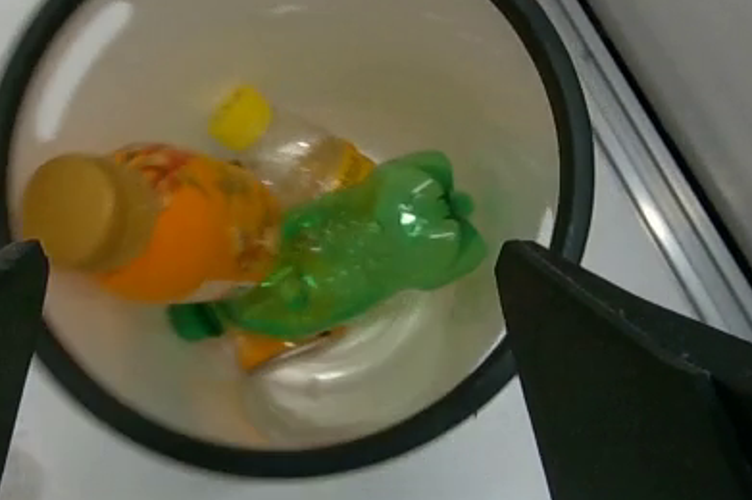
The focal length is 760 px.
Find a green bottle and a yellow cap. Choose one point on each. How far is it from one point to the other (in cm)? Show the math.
Green bottle: pixel (376, 241), depth ≈ 32.5 cm
Yellow cap: pixel (239, 116), depth ≈ 34.7 cm
Offset in the image plane ≈ 8.1 cm
Depth offset = 34.7 - 32.5 = 2.2 cm
Straight-line distance = √(offset in the image plane² + depth offset²) = √(8.1² + 2.2²) = 8.4 cm
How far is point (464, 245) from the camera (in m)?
0.317
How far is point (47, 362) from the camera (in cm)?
22.5
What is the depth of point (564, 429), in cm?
11.6
